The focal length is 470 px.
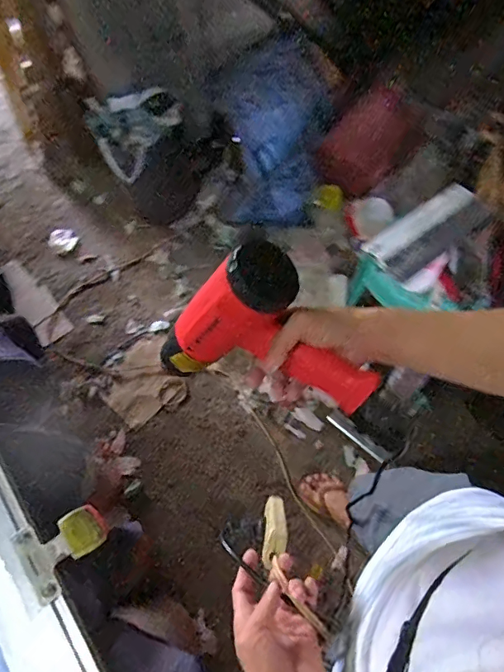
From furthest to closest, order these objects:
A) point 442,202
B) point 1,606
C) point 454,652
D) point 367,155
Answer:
point 367,155 > point 442,202 > point 1,606 > point 454,652

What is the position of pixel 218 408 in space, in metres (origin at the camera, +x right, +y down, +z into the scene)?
(-0.111, 0.239, 1.559)

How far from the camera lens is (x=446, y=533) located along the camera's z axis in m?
0.505

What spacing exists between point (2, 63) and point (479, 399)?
2.049 metres

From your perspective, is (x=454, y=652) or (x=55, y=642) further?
(x=55, y=642)

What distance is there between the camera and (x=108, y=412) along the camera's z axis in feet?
5.082

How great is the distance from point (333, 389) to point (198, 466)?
1.100 metres

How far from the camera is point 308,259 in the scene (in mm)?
1838

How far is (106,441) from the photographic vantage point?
148.0cm

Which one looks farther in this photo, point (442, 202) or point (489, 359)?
point (442, 202)

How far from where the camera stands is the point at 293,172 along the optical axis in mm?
1639

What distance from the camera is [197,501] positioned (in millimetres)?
1440

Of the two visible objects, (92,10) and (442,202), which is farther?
(92,10)

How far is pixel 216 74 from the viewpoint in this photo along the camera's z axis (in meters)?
1.467

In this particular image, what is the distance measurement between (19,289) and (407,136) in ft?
4.966

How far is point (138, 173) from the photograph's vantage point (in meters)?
1.665

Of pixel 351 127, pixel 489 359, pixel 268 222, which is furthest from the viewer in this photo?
pixel 268 222

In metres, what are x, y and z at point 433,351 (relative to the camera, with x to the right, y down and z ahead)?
(0.182, 0.015, 0.471)

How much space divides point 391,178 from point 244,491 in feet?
3.861

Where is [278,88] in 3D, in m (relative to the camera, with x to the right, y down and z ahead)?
(0.077, -0.736, 1.400)

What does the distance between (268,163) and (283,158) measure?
5.8cm

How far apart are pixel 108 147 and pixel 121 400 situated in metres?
0.862

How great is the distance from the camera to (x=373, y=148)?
1537mm
